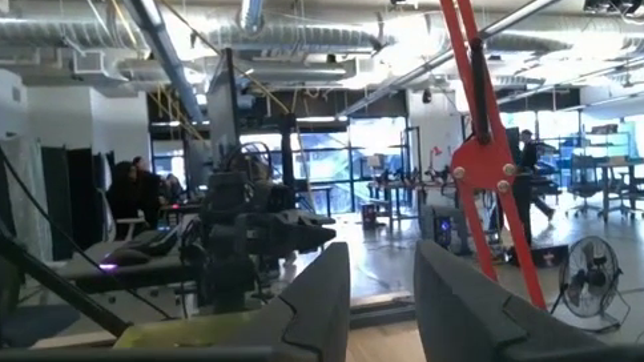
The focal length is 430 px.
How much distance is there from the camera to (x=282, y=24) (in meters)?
4.330

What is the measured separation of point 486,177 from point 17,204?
519.8 centimetres

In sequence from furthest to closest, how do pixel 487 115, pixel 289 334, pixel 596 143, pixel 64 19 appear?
1. pixel 596 143
2. pixel 64 19
3. pixel 487 115
4. pixel 289 334

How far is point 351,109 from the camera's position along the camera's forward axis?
18.189 feet

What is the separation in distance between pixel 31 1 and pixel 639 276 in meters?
5.796

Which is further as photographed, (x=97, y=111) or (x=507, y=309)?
(x=97, y=111)

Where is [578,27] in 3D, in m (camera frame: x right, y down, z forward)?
(2.892, -1.733, 4.711)

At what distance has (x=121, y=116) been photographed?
540.6cm

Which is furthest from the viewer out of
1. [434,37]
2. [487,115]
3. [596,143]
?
[596,143]

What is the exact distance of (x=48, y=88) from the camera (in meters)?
5.265

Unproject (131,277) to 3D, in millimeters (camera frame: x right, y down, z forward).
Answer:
(-499, 254, 1154)

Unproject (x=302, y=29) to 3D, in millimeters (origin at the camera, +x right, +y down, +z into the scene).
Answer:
(-187, -1519, 4370)

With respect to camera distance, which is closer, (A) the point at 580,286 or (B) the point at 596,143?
(A) the point at 580,286

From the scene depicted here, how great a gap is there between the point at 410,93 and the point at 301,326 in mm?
5861

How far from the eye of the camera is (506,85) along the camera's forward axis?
17.534 feet

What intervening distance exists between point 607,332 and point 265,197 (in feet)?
9.402

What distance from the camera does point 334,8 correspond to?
4437 millimetres

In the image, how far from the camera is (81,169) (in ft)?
17.662

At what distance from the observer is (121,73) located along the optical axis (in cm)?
503.0

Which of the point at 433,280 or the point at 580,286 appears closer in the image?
the point at 433,280

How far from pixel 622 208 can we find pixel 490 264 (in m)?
5.779

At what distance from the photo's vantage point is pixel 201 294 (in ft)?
2.513

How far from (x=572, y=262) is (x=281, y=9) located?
3488 millimetres
